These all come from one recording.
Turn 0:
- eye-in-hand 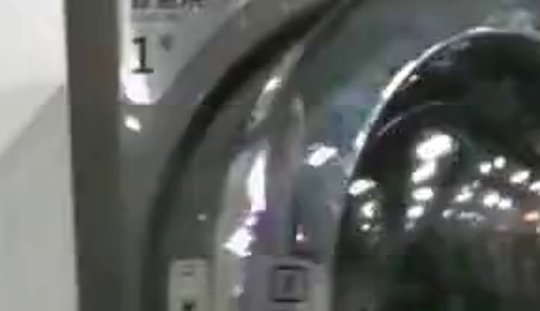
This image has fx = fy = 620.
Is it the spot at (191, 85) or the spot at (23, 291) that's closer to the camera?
The spot at (191, 85)
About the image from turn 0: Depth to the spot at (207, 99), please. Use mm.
571 mm
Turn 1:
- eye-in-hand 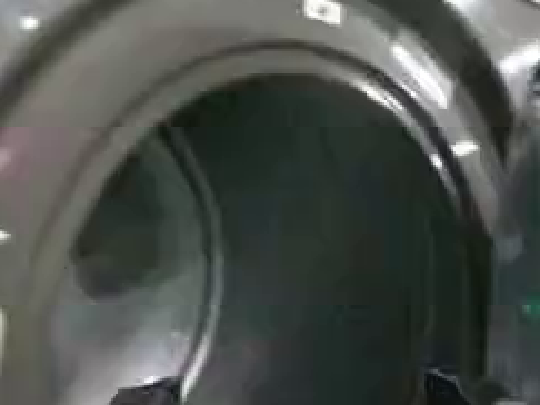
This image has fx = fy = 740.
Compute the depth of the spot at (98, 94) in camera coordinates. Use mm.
446 mm
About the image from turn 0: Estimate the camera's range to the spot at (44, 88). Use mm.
1278 mm
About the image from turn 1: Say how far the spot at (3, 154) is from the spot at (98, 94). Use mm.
67 mm
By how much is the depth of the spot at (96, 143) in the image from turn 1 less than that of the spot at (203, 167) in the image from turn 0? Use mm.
119 mm
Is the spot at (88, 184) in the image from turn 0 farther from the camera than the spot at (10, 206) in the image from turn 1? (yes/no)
Yes
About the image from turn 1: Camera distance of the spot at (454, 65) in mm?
628 mm
